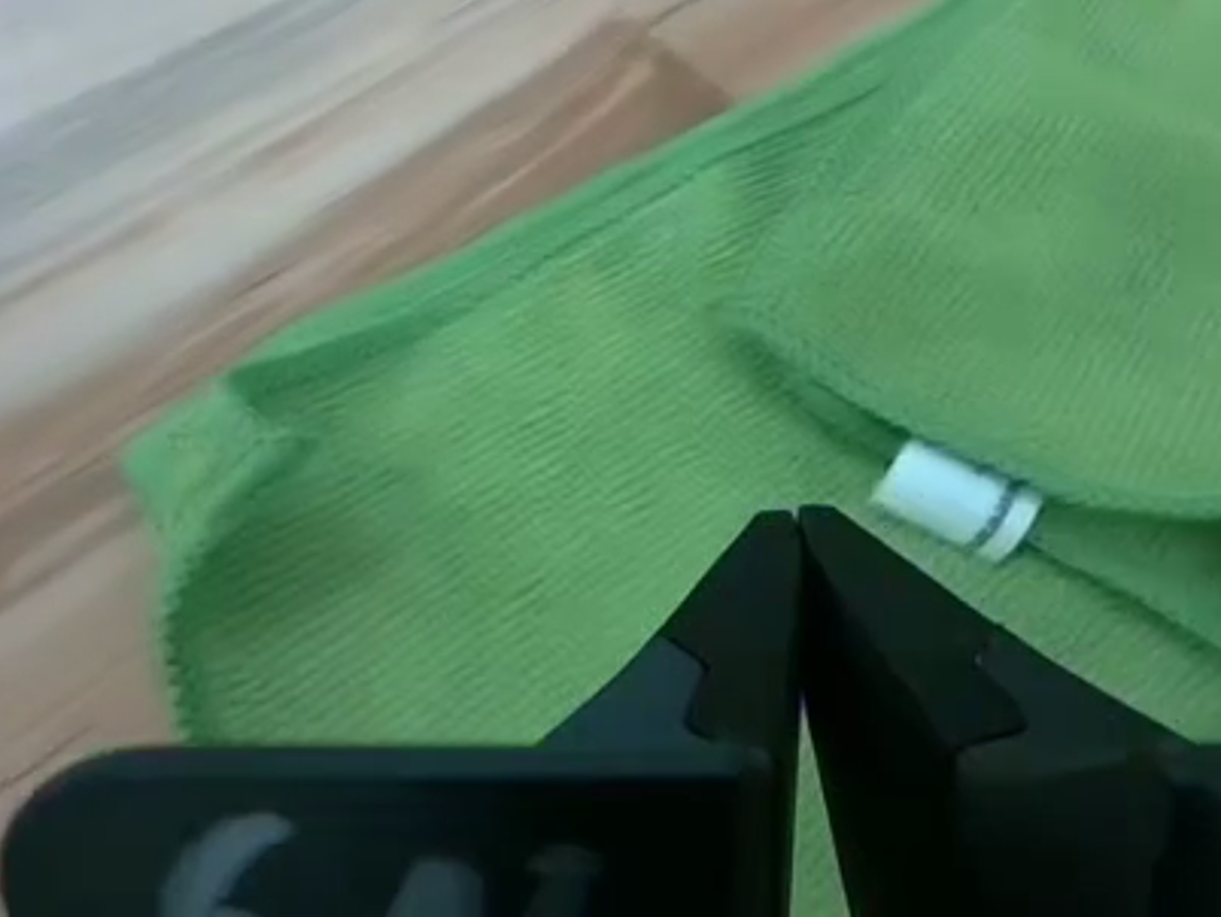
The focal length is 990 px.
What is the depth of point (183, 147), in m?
0.182
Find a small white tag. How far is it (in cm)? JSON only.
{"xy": [961, 499], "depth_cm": 14.8}
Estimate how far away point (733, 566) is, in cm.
8.8
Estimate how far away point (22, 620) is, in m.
0.135
